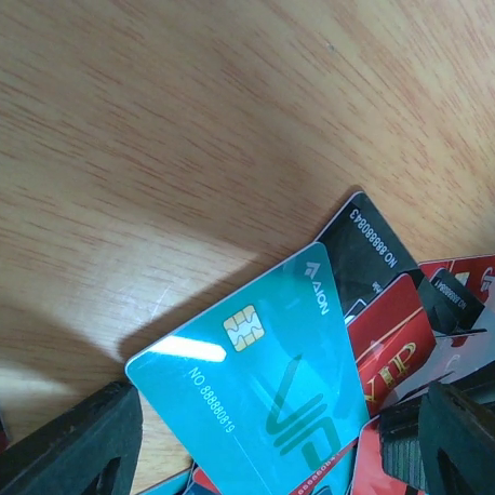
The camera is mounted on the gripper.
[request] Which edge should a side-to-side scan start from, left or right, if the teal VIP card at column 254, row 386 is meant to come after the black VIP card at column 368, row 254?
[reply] Right.
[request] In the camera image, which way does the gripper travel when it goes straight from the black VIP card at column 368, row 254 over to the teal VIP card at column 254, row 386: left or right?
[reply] Left.
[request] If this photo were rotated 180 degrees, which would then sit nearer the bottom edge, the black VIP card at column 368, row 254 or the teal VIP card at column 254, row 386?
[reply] The black VIP card.
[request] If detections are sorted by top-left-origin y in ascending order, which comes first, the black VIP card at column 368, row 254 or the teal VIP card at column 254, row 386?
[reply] The black VIP card.
